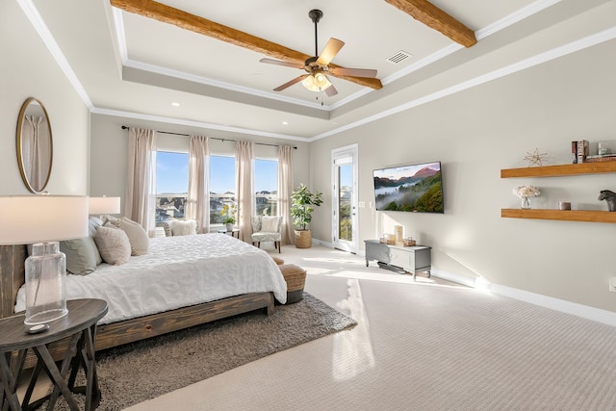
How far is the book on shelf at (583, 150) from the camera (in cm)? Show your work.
Endpoints: (582, 140), (582, 163)
True span ~ 23.9 cm
Apparent span = 163 - 140 = 23 px
Focal length ~ 270 px
Depth = focal length * true span / apparent span = 270 * 23.9 / 23 = 280.6 cm
